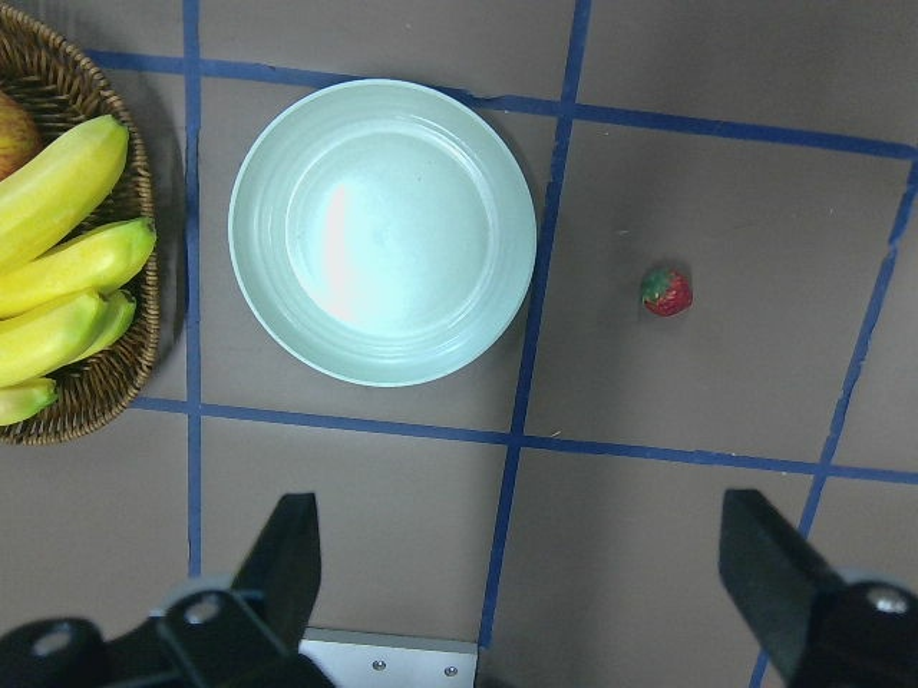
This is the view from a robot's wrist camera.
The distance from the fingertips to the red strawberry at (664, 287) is 31.4 centimetres.
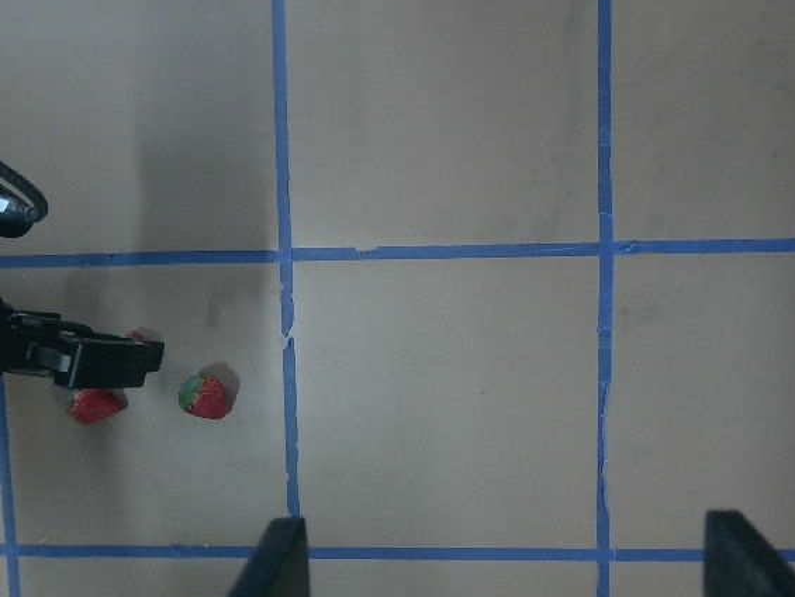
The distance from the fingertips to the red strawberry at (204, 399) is 37.6 centimetres.
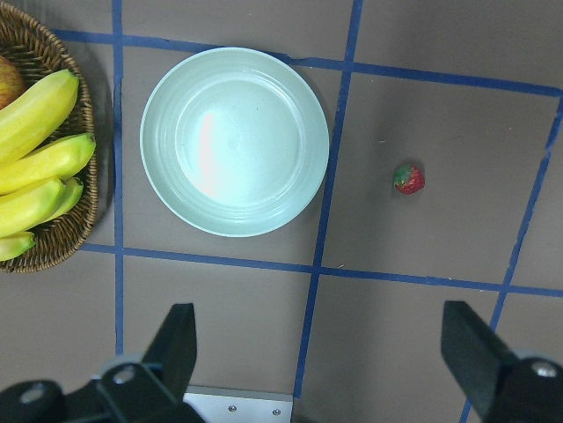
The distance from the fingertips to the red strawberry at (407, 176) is 31.3 centimetres.
